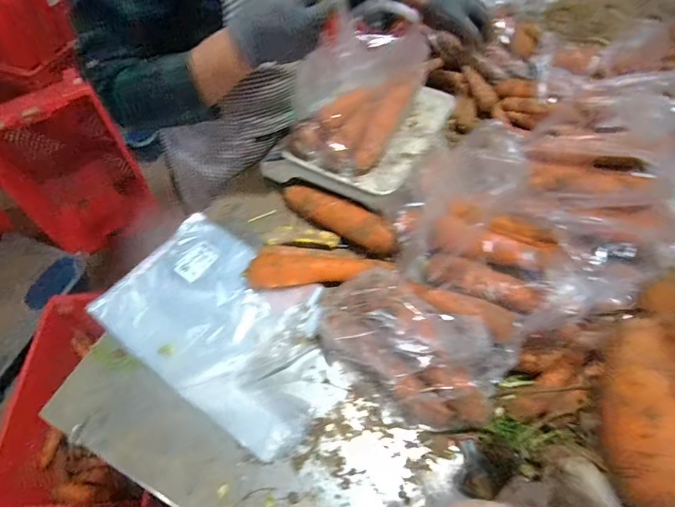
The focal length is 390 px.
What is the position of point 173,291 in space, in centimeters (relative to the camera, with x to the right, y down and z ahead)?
(-26.6, 6.2, 60.2)

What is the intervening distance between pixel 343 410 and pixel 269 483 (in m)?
0.13

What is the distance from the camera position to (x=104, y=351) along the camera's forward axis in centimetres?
55.3

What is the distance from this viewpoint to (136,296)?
0.59 m

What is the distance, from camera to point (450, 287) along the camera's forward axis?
55.0cm

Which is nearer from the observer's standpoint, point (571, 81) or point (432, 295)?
point (432, 295)

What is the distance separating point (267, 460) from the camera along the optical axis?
0.46 metres

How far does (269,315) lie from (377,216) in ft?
0.74

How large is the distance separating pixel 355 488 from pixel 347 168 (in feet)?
1.49

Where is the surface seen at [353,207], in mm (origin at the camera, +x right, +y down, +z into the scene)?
(24, -74, 628)

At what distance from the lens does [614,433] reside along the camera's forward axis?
222mm

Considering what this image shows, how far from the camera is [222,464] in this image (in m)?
0.47

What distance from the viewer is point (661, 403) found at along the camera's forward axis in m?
0.22

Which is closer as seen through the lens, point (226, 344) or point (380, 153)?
point (226, 344)

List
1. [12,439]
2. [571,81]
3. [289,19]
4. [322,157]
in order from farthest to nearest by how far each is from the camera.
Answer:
[12,439]
[571,81]
[322,157]
[289,19]

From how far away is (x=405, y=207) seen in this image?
0.60 metres

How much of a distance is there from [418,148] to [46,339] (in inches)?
45.61

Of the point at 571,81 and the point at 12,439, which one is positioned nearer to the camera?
the point at 571,81

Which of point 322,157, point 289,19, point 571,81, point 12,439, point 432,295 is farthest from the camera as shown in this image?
point 12,439

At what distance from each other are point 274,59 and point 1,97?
189.6 cm

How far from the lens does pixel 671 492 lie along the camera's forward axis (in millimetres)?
205

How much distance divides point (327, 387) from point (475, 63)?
735 mm

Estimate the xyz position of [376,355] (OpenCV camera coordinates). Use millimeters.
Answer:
(49, 132, 496)
